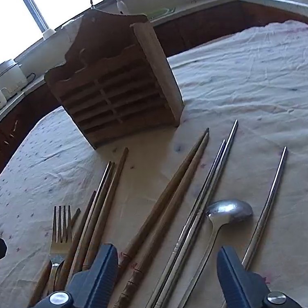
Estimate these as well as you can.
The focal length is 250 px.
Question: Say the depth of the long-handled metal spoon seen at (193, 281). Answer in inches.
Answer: about 5.9 inches

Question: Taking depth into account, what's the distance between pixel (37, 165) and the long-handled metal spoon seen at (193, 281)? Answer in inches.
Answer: about 15.3 inches

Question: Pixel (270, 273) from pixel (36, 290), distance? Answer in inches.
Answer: about 8.1 inches

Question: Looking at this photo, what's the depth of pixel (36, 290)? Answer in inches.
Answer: about 7.7 inches

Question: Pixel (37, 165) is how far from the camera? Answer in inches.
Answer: about 17.4 inches

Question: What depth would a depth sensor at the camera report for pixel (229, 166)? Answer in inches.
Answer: about 8.8 inches

